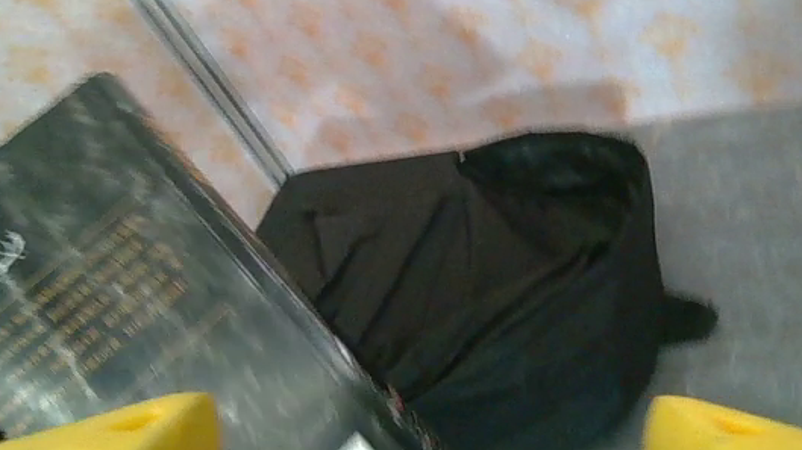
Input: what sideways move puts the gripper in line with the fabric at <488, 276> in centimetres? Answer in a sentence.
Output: With respect to the gripper tips, the lateral displacement of the fabric at <488, 276> is 4.4 cm right.
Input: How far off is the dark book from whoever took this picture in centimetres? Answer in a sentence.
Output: The dark book sits 20.5 cm from the camera.
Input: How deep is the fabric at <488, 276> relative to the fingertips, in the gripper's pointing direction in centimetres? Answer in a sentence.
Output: Looking down the gripper's axis, the fingertips are behind the fabric at <488, 276> by 32.8 cm.
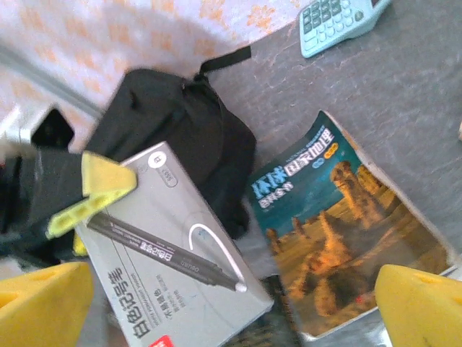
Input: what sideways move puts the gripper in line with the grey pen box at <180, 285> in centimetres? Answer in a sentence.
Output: With respect to the gripper tips, the lateral displacement of the grey pen box is 3.3 cm left.
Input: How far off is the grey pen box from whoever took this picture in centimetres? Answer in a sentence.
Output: The grey pen box sits 17.4 cm from the camera.
